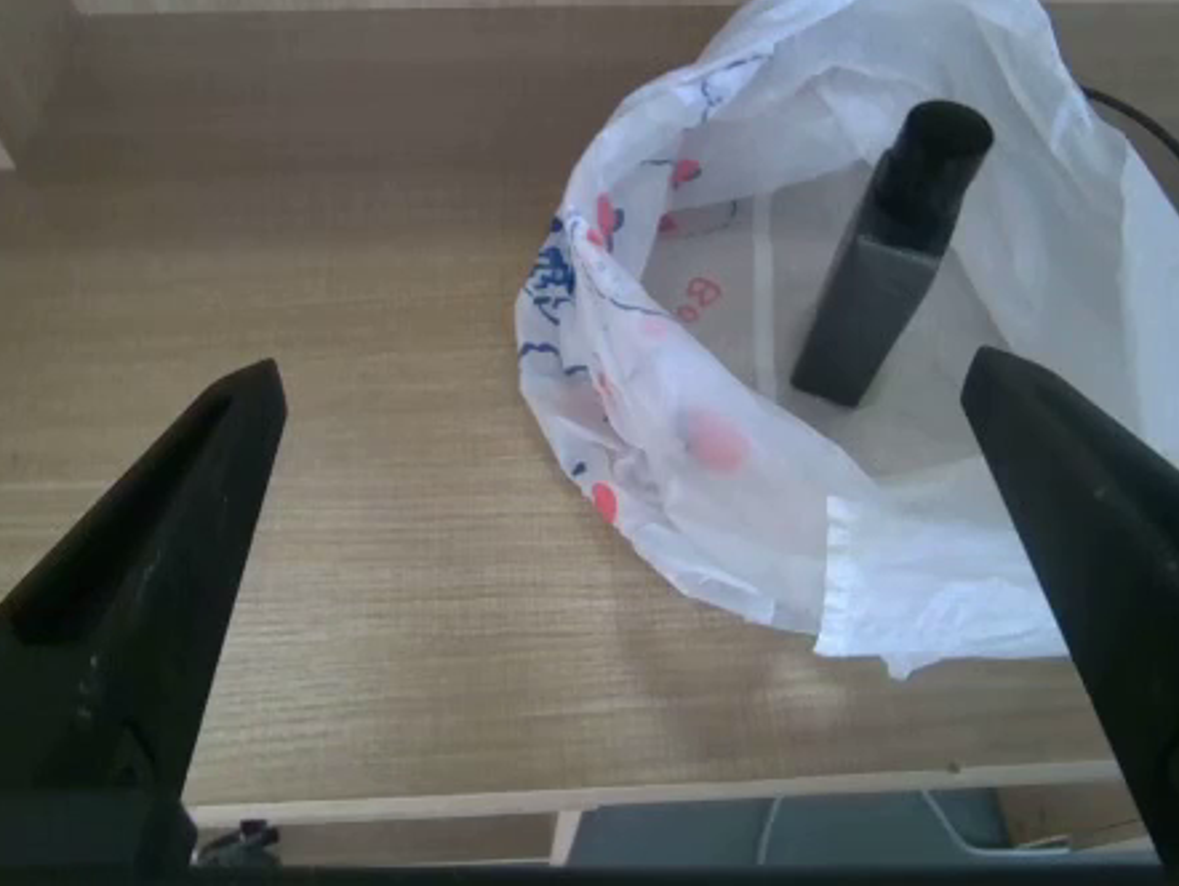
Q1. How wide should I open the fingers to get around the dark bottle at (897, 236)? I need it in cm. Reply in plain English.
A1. The real-world width of the dark bottle at (897, 236) is close to 3.3 centimetres.

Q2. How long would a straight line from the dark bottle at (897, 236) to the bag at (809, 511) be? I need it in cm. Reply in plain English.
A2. Straight-line distance, the dark bottle at (897, 236) to the bag at (809, 511): 10.8 centimetres.

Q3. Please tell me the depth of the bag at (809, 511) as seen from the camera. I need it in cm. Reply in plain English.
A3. The bag at (809, 511) has a depth from the camera of 27.7 centimetres.

